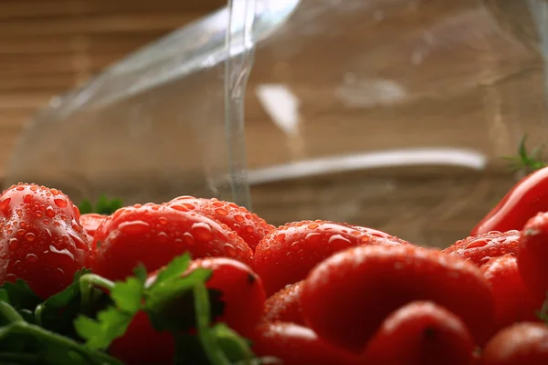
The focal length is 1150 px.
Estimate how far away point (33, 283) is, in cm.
28.0
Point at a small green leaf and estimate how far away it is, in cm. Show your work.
Position in the image: (102, 328)
Opposite edges: (79, 335), (132, 317)
Size in pixels = √((132 - 79)² + (335 - 317)²) = 56 px
True size ≈ 1.1 cm
Depth = focal length · true size / size in pixels = 1150 · 1.1 / 56 = 22.6 cm
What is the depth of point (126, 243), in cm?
26.6
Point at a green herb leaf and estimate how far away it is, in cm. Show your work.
Position in the image: (172, 270)
Opposite edges: (149, 288), (189, 256)
Size in pixels = √((189 - 149)² + (288 - 256)²) = 51 px
True size ≈ 1.0 cm
Depth = focal length · true size / size in pixels = 1150 · 1.0 / 51 = 22.5 cm
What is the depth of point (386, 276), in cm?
22.8
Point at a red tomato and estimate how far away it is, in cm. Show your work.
Position in the image: (388, 288)
Opposite edges: (300, 296), (489, 286)
Size in pixels = √((489 - 300)² + (296 - 286)²) = 189 px
True size ≈ 3.7 cm
Depth = focal length · true size / size in pixels = 1150 · 3.7 / 189 = 22.5 cm
